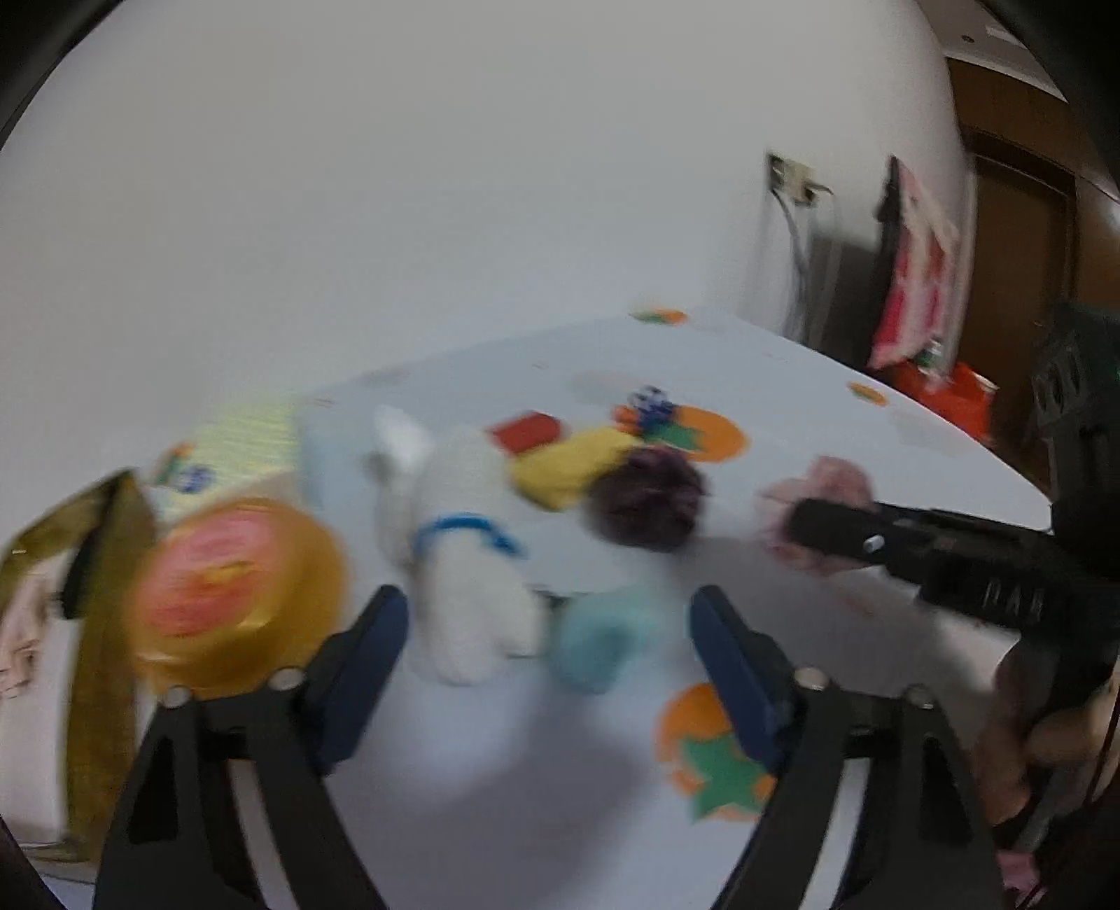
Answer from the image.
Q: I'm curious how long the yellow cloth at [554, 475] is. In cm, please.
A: Approx. 7.1 centimetres
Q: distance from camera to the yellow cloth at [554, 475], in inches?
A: Approx. 9.4 inches
